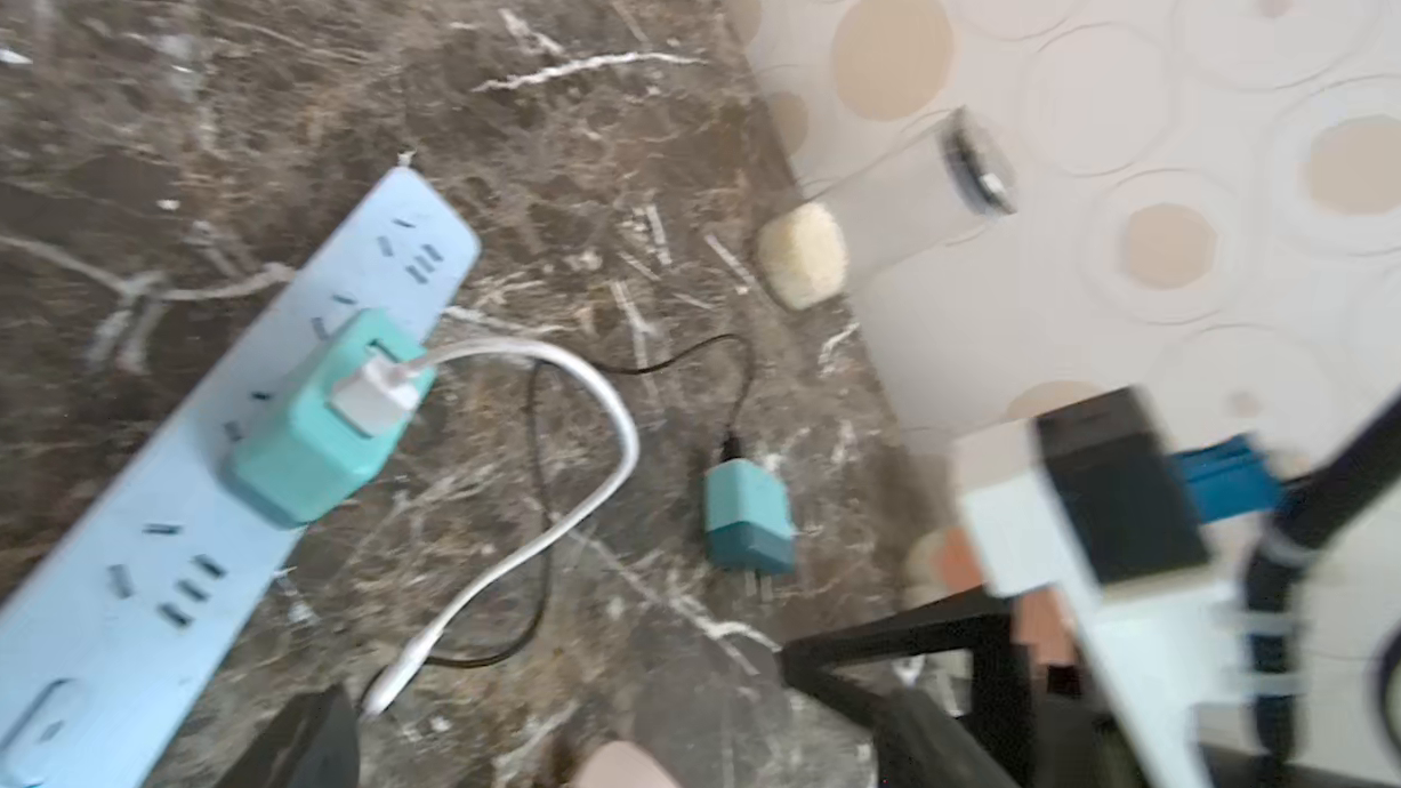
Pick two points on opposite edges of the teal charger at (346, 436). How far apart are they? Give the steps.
True size ≈ 2.9 cm
Opposite edges: (288, 380), (379, 468)
Size in the image = √((379 - 288)² + (468 - 380)²) = 127 px
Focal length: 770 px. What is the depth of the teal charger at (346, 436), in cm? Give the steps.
Distance = focal length · true size / size in the image = 770 · 2.9 / 127 = 17.6 cm
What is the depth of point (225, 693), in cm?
20.9
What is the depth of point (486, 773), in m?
0.253
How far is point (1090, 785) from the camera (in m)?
0.183
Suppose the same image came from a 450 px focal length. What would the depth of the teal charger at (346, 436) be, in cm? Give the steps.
Distance = focal length · true size / size in the image = 450 · 2.9 / 127 = 10.3 cm
